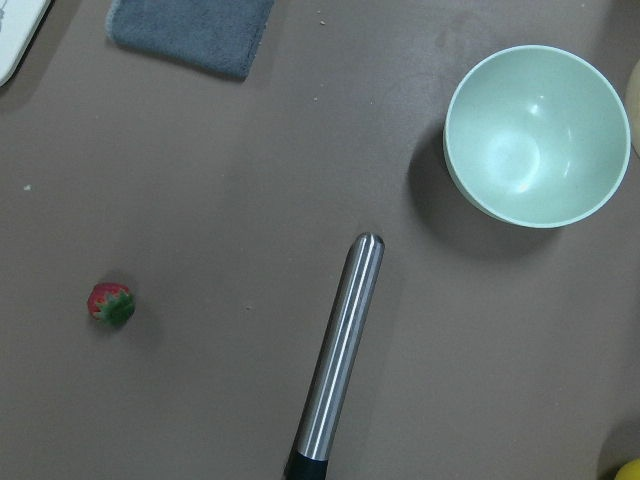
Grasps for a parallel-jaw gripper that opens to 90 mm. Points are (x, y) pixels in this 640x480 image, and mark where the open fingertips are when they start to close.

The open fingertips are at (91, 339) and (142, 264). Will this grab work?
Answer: Yes

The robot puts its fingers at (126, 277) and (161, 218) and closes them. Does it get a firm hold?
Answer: No

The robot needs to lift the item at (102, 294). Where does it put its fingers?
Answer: [[115, 269], [117, 337]]

